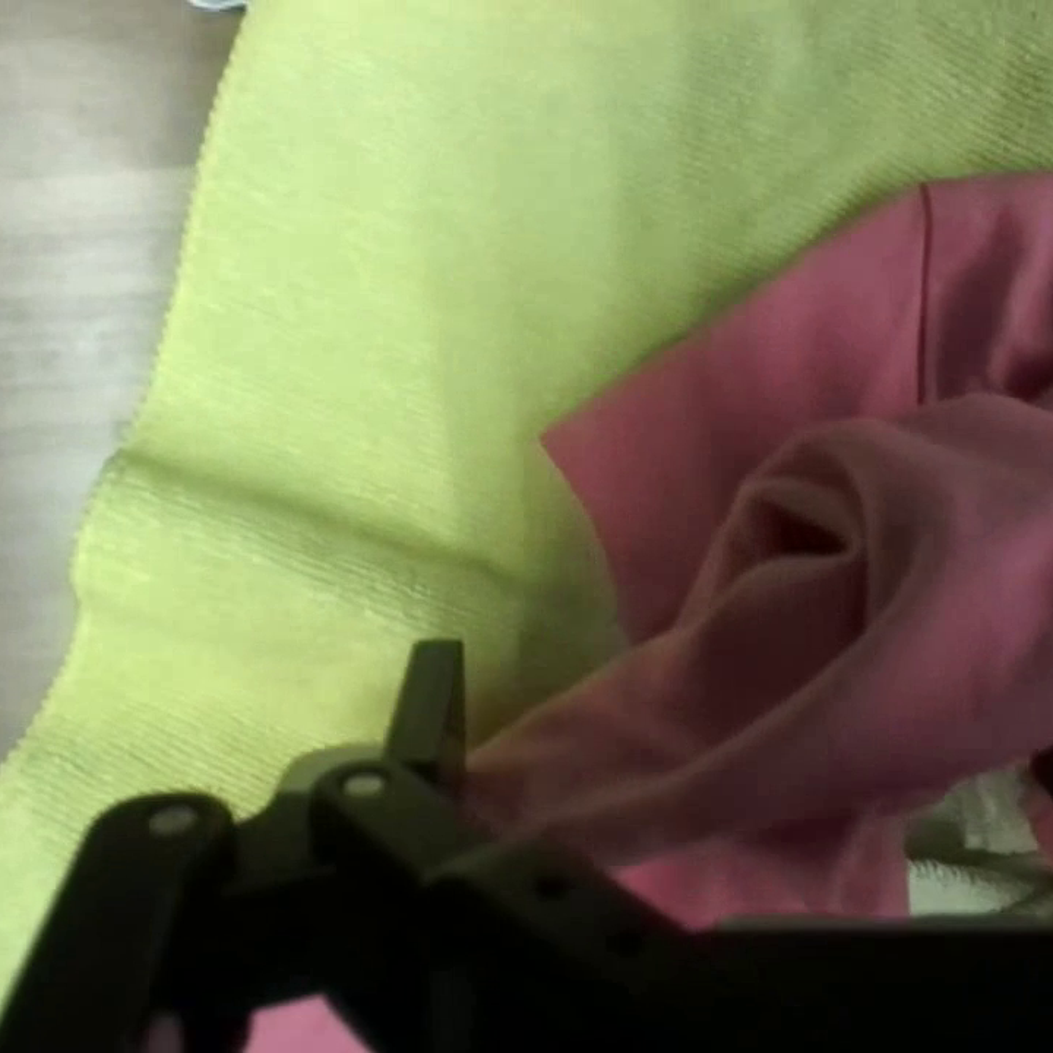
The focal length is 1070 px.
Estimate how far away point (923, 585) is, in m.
0.145
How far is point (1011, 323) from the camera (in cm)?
19.7
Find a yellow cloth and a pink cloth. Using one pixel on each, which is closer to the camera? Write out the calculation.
Yellow cloth: at (511, 180), depth ≈ 20.7 cm
Pink cloth: at (965, 487), depth ≈ 15.2 cm
Depths: 15.2 < 20.7
Closer to the camera: pink cloth
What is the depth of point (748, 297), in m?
0.206
